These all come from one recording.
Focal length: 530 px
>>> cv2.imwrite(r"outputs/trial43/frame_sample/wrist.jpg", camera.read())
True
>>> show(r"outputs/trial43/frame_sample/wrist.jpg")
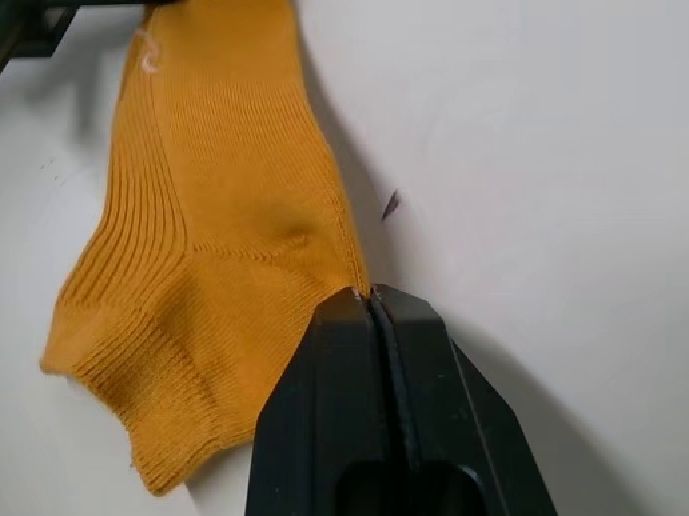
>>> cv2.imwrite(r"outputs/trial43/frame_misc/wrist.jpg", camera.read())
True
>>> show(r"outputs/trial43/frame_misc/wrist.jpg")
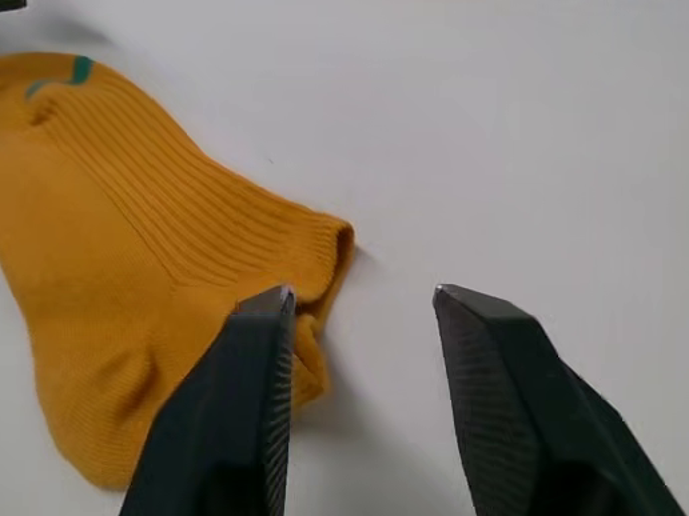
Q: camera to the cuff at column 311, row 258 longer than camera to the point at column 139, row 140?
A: No
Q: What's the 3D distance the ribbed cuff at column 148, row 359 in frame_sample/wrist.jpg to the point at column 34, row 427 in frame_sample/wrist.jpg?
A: About 1.7 inches.
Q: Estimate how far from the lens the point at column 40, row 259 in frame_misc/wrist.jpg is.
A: About 6.0 inches.
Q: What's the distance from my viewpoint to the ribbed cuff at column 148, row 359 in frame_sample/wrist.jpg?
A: Depth: 4.6 inches.
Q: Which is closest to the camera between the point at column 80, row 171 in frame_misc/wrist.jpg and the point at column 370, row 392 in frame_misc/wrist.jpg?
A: The point at column 370, row 392 in frame_misc/wrist.jpg is closest.
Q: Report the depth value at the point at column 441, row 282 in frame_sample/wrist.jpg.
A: Depth: 4.2 inches.
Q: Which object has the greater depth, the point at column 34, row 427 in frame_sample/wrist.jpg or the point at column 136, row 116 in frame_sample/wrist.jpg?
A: The point at column 136, row 116 in frame_sample/wrist.jpg is the more distant one.
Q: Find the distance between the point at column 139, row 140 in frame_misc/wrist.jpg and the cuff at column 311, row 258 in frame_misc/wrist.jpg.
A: About 3.4 inches.
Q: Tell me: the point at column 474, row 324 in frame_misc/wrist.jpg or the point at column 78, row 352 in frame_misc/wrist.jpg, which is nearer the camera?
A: The point at column 474, row 324 in frame_misc/wrist.jpg is closer to the camera.
